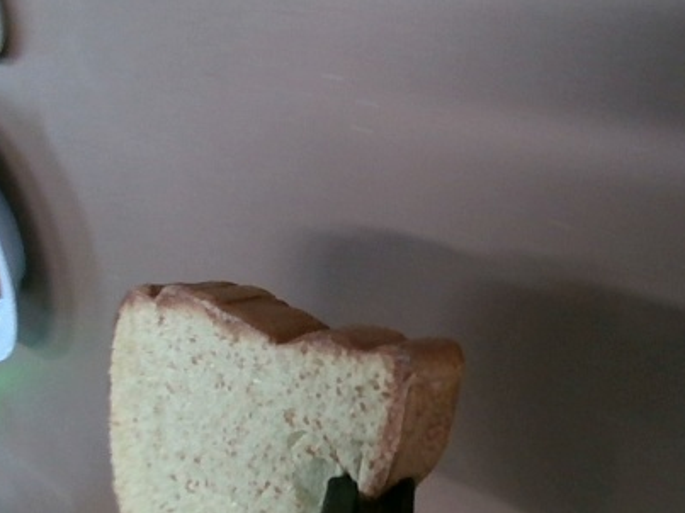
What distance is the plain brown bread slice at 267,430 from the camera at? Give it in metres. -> 0.172
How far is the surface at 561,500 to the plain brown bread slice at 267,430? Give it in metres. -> 0.147
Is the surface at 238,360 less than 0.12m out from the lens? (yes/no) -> No
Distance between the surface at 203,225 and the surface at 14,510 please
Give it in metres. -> 0.720
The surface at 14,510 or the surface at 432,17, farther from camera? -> surface at 14,510
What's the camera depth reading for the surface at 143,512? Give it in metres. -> 0.230
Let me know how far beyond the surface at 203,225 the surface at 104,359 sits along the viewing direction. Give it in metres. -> 0.153
